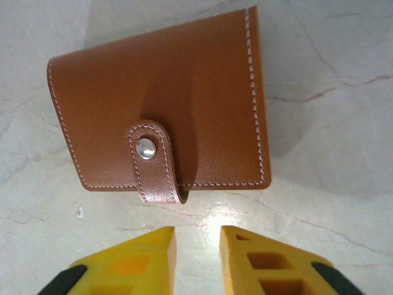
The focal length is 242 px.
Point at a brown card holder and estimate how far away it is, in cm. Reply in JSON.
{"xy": [160, 104], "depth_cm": 10.4}
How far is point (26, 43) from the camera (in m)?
0.147
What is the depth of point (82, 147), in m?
0.124
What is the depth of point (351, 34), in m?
0.095
